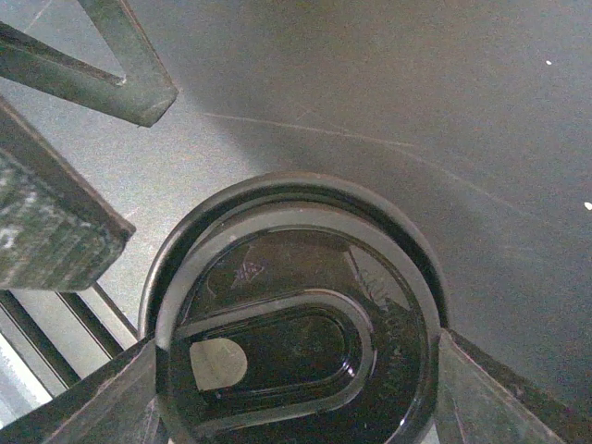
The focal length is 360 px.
is the camera less than 5 cm away from the surface at [202, 312]
Reply YES or NO. NO
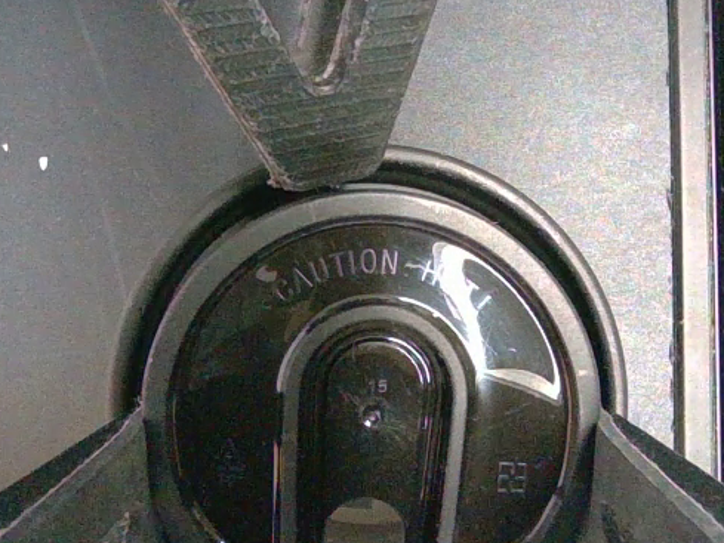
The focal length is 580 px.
is the camera less than 9 cm away from the surface at [594, 33]
Reply YES or NO. NO
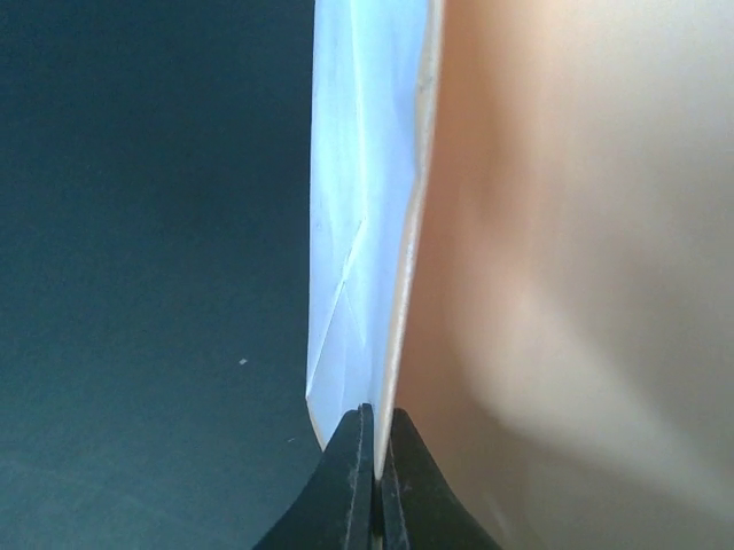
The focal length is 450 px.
is the camera less than 20 cm away from the surface at [149, 26]
Reply YES or NO. NO
